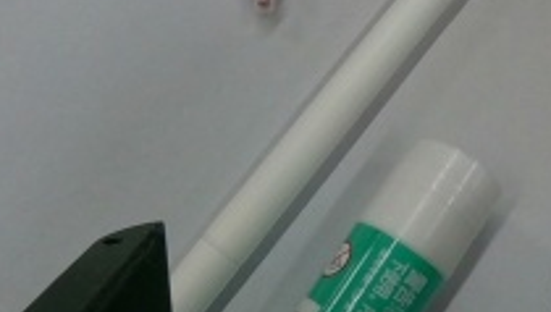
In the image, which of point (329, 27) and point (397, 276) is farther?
point (329, 27)

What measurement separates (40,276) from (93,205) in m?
0.024

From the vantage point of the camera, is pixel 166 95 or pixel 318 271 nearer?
pixel 318 271

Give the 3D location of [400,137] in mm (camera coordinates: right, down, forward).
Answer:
(35, -5, 157)

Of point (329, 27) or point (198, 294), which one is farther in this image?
point (329, 27)

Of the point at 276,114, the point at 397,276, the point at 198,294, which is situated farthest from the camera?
the point at 276,114

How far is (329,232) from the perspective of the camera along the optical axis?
0.497ft

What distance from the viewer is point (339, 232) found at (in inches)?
5.95

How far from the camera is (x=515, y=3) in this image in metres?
0.165

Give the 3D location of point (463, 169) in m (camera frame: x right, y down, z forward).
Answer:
(0.043, 0.003, 0.128)

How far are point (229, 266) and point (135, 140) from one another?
0.049 m

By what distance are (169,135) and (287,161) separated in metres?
0.038

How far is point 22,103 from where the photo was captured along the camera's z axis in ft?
0.585

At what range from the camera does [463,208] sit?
0.127 meters

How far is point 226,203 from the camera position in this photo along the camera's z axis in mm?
158

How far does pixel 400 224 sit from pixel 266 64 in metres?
0.069

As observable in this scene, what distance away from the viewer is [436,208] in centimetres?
12.6

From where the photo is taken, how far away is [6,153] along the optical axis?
174 millimetres

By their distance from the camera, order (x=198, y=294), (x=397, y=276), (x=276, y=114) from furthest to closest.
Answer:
(x=276, y=114), (x=198, y=294), (x=397, y=276)

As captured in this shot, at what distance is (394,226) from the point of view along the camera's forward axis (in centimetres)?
12.5

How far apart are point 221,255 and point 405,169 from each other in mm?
51

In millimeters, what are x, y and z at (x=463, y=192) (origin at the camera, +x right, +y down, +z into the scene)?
(43, 8, 127)
